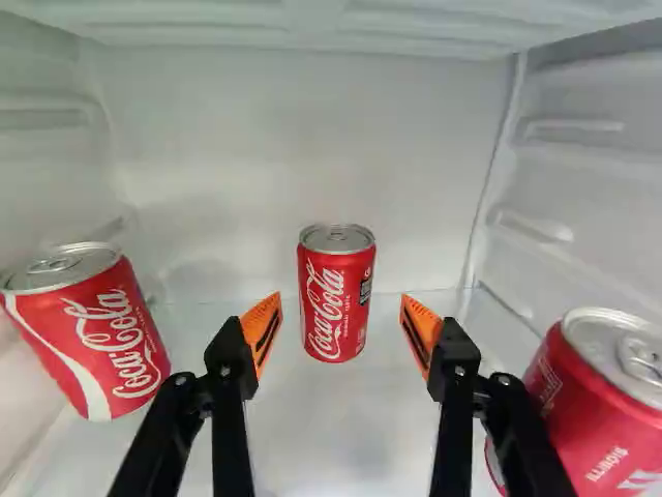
Q: Is the upright red metal can at (x=335, y=294) farther from the camera than the point at (x=434, y=128), or is it the other way around?
A: The point at (x=434, y=128) is farther.
Q: How far from the camera would you say the point at (x=500, y=403) is? Roughly is fine.
A: It's 11cm away.
Q: Depth reading at the point at (x=378, y=113)? Roughly is fine.
A: Estimated at 22cm.
Q: Find which of the point at (x=90, y=441) and the point at (x=207, y=207) lies farther from the camera.
A: The farther one is the point at (x=207, y=207).
